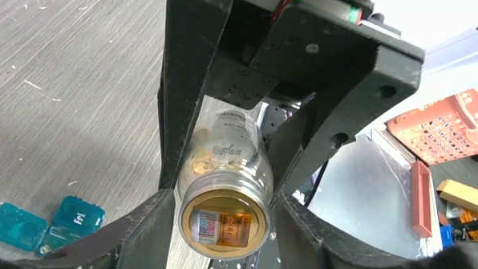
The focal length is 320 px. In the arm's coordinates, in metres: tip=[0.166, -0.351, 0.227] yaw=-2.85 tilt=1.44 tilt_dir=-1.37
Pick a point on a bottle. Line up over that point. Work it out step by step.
Bottle: pixel (224, 179)
Going straight down, the gripper lands at: (223, 196)
Error right in the image ≈ -0.009 m
Error up in the image ≈ 0.000 m
Image right, in the arm's axes = (cos(yaw), sin(yaw)) = (cos(-2.85), sin(-2.85)) = (-0.958, -0.287)
Image up, in the arm's axes = (-sin(yaw), cos(yaw)) = (0.287, -0.958)
Move = error right × image right + error up × image up = -0.009 × (-0.958, -0.287) + 0.000 × (0.287, -0.958) = (0.009, 0.003) m
New position = tip + move = (0.166, -0.351) + (0.009, 0.003) = (0.175, -0.348) m
Length of the move = √(0.009² + 0.003²) = 0.009 m
Lined up already (within 0.02 m)? 0.009 < 0.02, so yes
